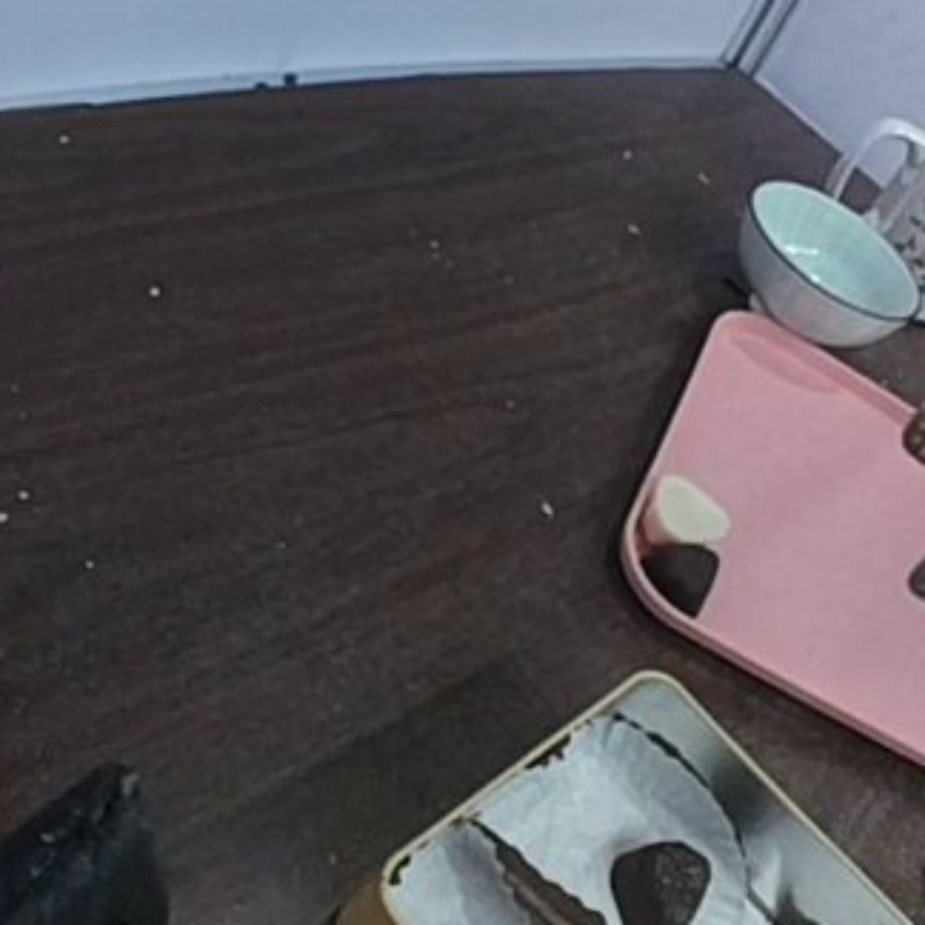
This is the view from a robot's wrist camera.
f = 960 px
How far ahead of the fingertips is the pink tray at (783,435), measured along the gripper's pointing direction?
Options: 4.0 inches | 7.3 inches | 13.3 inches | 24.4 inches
13.3 inches
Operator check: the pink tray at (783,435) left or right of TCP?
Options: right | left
right
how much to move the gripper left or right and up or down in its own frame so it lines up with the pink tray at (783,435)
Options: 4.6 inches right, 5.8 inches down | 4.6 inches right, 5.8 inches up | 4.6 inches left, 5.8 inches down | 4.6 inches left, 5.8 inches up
4.6 inches right, 5.8 inches down
